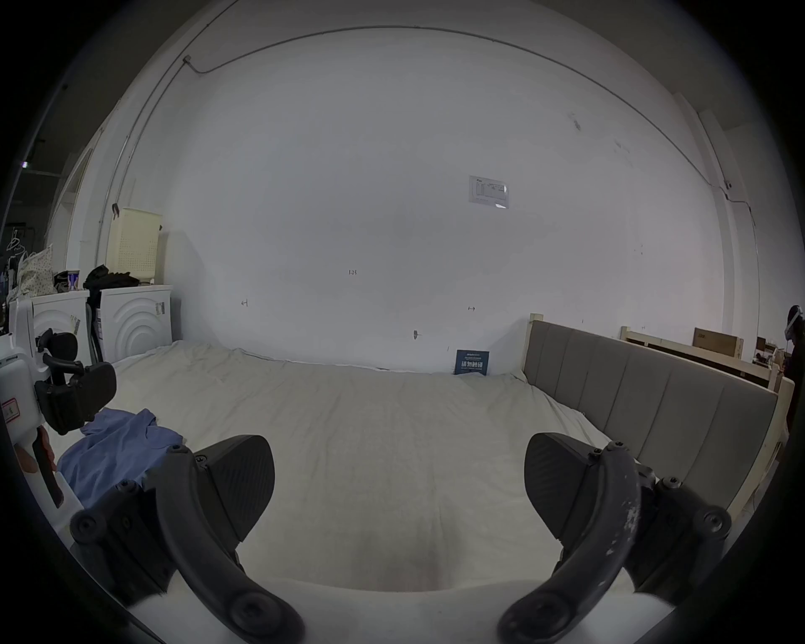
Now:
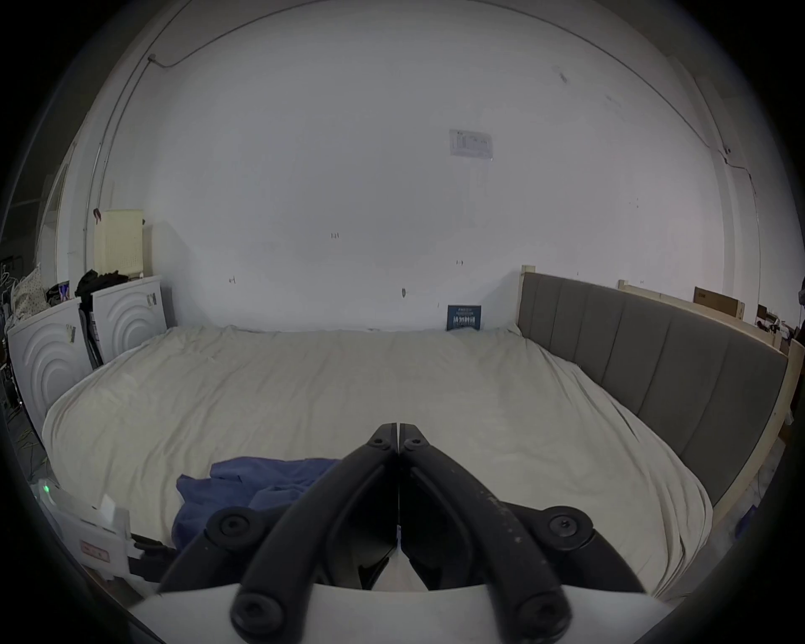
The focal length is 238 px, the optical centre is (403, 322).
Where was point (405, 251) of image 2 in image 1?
[419, 294]
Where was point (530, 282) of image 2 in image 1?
[538, 330]
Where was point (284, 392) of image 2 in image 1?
[298, 427]
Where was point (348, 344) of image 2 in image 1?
[359, 382]
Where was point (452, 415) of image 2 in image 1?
[465, 459]
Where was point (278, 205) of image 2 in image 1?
[298, 235]
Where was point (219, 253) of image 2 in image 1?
[235, 274]
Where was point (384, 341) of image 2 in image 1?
[395, 382]
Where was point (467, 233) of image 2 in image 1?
[480, 280]
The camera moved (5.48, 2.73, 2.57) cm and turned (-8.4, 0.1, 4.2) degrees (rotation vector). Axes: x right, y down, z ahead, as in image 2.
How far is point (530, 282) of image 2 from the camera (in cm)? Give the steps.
In image 1: (538, 330)
Lens distortion: too large to triangulate
Depth by eye ≈ 97.7 cm
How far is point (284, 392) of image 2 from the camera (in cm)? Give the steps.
In image 1: (298, 427)
Lens distortion: too large to triangulate
Depth by eye ≈ 55.8 cm
